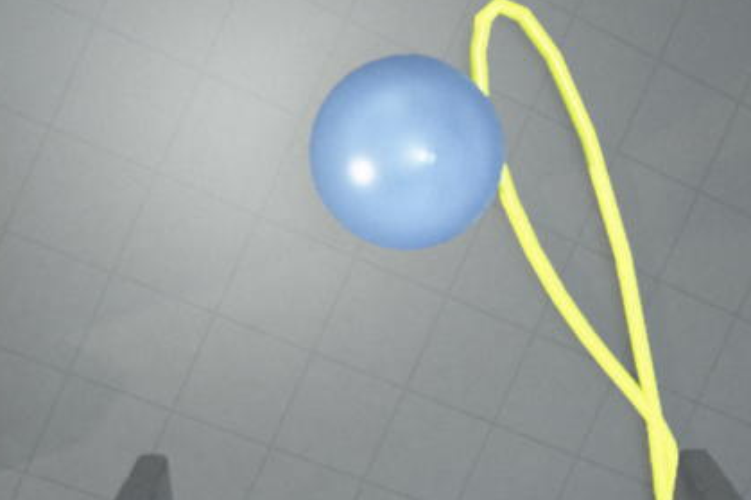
(1) I want to know how far the ball is from the camera. (in cm) Digits only.
Solution: 16.7
(2) Point the gripper at the ball: going by the camera picture, up or down?
Solution: up
(3) What three-part shift, in the hand's frame, reaches the spot at <117, 24>, in cm? Digits only. Use signs: + is right and up and forward.
Solution: [-6.7, 6.8, 7.6]
(4) For alignment with the ball, what lateral step should the arm take, in cm? Digits only. Count right as positive.
Solution: -0.2
